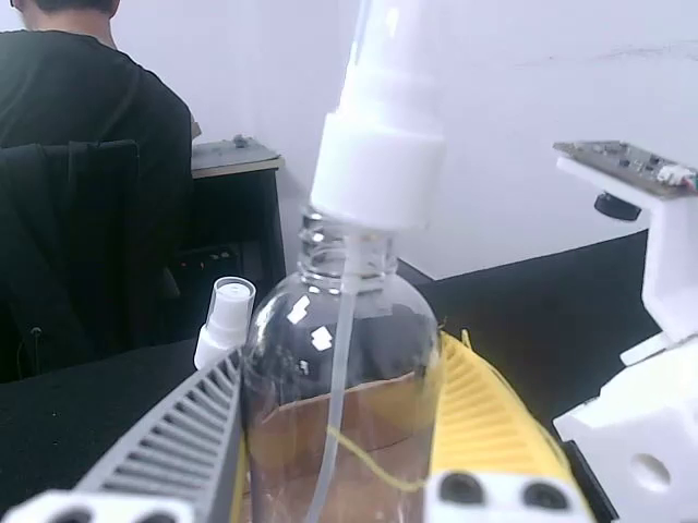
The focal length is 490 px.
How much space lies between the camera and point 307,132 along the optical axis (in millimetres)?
1772

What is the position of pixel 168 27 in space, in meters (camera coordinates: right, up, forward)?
(-0.582, 0.787, 1.721)

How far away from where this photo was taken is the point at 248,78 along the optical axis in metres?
1.777

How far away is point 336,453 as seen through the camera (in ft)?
0.328

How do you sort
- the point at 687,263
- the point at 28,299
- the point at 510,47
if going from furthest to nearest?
the point at 510,47 > the point at 28,299 > the point at 687,263

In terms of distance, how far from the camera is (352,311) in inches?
3.85

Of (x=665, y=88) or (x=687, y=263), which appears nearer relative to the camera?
(x=687, y=263)

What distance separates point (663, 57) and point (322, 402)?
0.898 m

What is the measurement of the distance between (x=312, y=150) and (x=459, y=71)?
725mm

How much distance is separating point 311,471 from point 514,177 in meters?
1.076

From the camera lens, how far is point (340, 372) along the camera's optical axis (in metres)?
0.096

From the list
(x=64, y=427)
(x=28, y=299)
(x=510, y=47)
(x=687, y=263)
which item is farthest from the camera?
(x=510, y=47)

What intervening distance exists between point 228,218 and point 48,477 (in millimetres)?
1445

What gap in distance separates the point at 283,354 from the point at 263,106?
1.799 m

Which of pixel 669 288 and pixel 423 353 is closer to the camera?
pixel 423 353

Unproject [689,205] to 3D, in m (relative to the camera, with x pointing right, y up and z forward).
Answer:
(0.117, 0.016, 0.164)

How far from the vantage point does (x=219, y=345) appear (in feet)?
0.714

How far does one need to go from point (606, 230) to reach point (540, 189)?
0.546 ft

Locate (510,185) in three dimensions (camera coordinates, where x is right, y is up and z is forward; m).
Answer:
(0.385, 0.153, 1.095)

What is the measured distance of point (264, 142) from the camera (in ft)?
6.002

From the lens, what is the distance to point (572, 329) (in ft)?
1.536

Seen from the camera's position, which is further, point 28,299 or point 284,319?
point 28,299

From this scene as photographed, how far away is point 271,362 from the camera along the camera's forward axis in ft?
0.330
